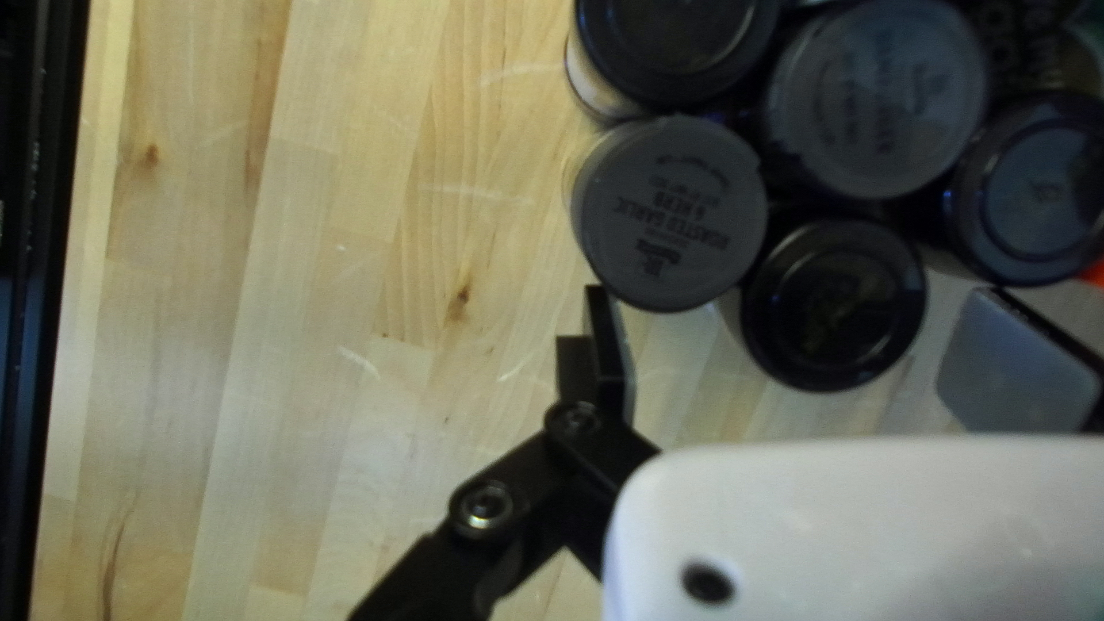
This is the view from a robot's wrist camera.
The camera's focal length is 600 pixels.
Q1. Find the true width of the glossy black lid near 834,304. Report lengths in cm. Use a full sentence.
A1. The true width of the glossy black lid near 834,304 is 4.4 centimeters.

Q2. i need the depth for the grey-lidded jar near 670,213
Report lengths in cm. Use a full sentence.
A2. The camera is separated from the grey-lidded jar near 670,213 by 13.2 centimeters.

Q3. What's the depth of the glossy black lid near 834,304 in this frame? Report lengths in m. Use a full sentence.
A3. The estimated depth of the glossy black lid near 834,304 from the camera is 0.143 meters.

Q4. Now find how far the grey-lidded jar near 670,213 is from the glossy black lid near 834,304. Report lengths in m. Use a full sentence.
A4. The Euclidean distance from the glossy black lid near 834,304 to the grey-lidded jar near 670,213 measures 0.047 meters.

